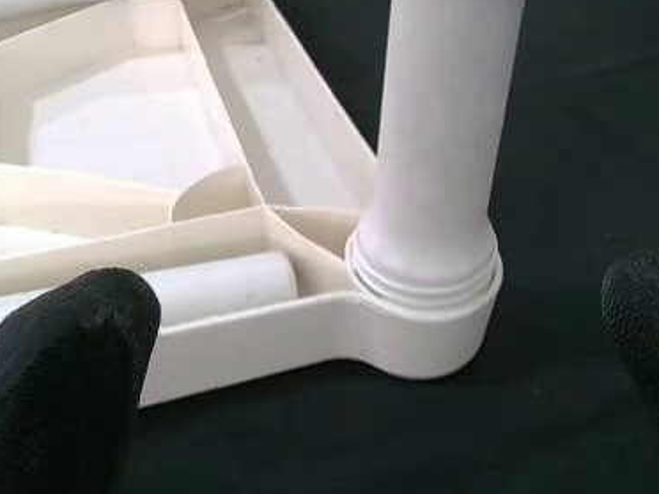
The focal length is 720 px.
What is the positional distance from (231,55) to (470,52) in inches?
10.25

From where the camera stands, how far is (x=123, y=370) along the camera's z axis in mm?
89

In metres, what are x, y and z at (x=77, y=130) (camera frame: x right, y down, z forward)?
(-0.125, -0.059, 0.362)

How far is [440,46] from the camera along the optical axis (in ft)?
0.614

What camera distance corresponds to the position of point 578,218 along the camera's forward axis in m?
0.329

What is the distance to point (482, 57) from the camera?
18.9 cm

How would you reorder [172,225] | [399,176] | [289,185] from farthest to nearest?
[289,185]
[172,225]
[399,176]

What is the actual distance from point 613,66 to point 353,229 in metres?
0.255

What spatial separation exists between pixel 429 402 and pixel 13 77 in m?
0.274

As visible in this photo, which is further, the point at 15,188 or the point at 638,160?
the point at 638,160

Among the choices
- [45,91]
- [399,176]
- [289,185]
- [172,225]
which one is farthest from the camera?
[45,91]

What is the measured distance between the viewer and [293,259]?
0.871ft

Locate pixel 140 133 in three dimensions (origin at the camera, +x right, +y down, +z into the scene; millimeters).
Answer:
(-93, -57, 362)

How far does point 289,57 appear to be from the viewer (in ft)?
1.292

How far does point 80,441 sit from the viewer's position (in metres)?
0.077

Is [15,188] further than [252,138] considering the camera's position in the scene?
No

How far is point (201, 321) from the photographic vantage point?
234 mm

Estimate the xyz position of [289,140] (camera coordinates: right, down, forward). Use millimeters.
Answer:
(-19, -53, 362)

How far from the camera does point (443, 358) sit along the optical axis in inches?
9.79

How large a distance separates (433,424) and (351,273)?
0.058 meters

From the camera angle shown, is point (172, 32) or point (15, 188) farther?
point (172, 32)

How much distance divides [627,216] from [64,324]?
300mm

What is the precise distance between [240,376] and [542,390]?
105 millimetres
